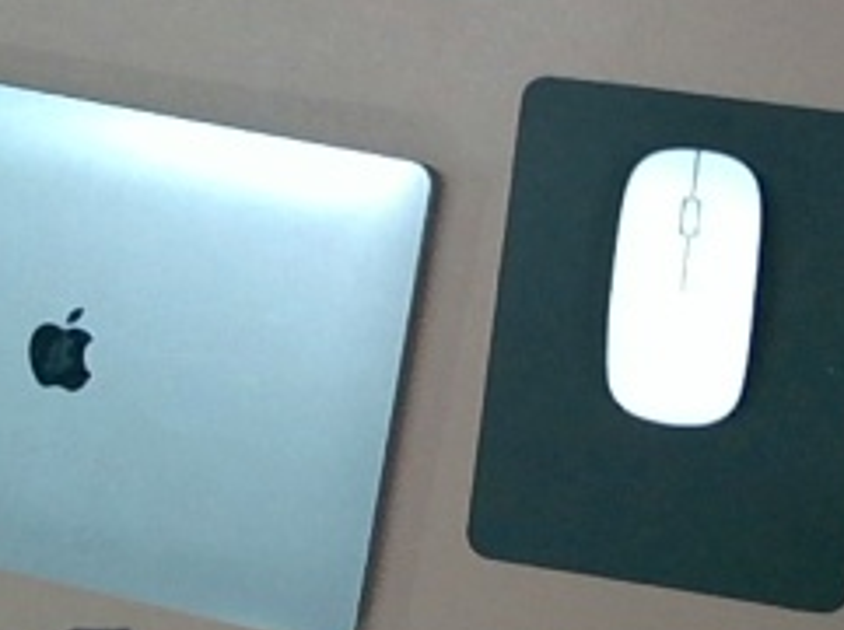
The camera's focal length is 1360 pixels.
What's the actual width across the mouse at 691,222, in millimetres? roughly 58 millimeters
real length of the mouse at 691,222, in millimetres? roughly 116 millimeters
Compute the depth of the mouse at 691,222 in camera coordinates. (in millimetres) roughly 560 millimeters
